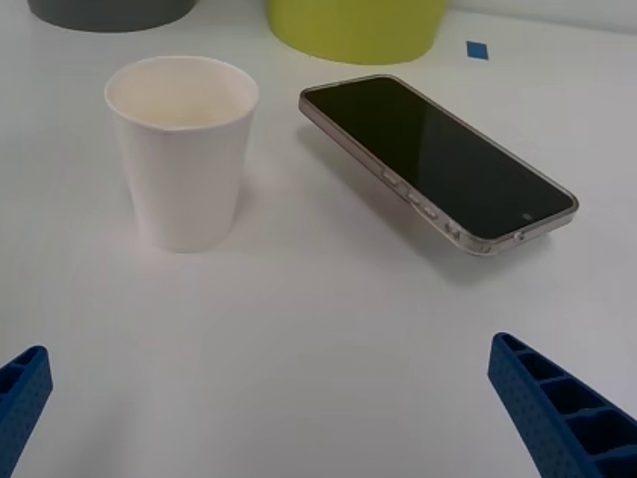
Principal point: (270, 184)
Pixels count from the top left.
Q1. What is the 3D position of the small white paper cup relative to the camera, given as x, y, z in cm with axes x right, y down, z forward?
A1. (-3.8, -1.5, 26.1)

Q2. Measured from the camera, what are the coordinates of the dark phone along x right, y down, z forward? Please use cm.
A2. (9.3, -1.6, 33.3)

